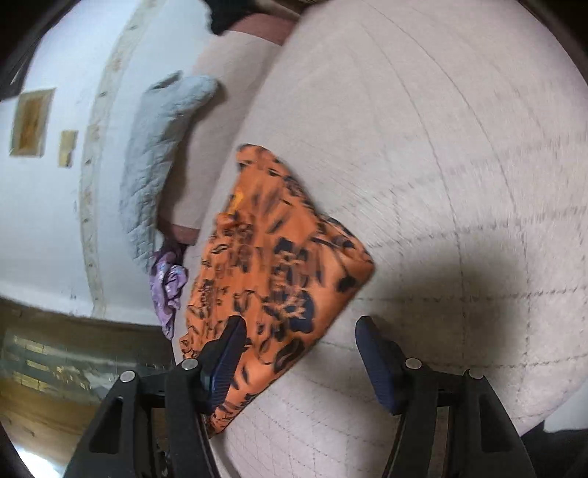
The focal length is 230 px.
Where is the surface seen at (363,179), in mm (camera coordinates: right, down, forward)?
(47, -56, 151)

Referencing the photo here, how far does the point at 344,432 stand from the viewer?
11.9 cm

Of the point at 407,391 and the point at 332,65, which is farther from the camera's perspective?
the point at 332,65

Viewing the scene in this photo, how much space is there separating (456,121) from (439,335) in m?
0.121

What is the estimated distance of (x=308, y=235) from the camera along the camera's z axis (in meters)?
0.147

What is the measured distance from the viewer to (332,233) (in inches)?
5.60

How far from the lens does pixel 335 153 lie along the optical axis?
7.10 inches

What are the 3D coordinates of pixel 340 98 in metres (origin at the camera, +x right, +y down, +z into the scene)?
(0.043, -0.159, 0.183)

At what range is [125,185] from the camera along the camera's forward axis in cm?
60.9

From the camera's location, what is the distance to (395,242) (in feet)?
0.403

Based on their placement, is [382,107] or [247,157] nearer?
[382,107]

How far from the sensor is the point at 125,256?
0.951m

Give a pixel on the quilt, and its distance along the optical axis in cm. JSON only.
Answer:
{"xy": [440, 184], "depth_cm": 10.1}

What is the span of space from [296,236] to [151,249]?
2.226 ft

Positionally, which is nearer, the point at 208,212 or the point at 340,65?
the point at 340,65

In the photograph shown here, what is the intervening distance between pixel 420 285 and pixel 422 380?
56mm

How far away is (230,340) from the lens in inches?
3.66

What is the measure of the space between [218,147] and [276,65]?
0.905ft
